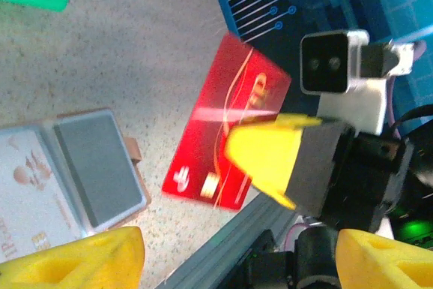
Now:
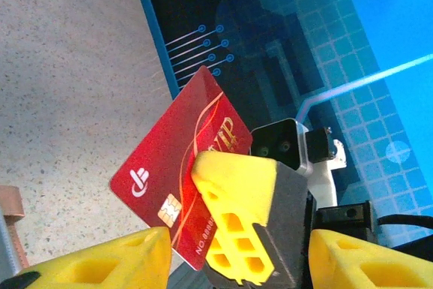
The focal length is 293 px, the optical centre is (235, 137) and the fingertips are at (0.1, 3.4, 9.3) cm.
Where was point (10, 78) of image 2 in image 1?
[118, 53]
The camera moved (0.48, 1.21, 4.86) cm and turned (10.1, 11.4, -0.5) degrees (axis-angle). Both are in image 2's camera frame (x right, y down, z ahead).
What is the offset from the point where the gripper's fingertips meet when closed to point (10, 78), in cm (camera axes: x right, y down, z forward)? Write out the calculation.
In image 1: (118, 53)
Lens distortion: small
Without the rotation = (118, 53) rotated by (-10.1, -11.4, 0.5) degrees = (50, 100)
Disparity in x = 50 - 10 = 40 px
Pixels from centre = 50 - 235 = -185 px
Depth = (focal length * move right - pixels from centre * move ahead) / disparity = (293 * 0.48 - (-185) * 4.86) / 40 = (140.64 - (-899.1)) / 40 = 1039.74 / 40 = 26.0 cm
Right of the camera ≈ -20.2 cm
Down from the camera ≈ -5.3 cm
From the fingertips = (right, down, depth) - fingertips = (-20.2, -5.3, 26.0) - (0.1, 3.4, 9.3) = (-20.3, -8.7, 16.7) cm
Between the fingers? no
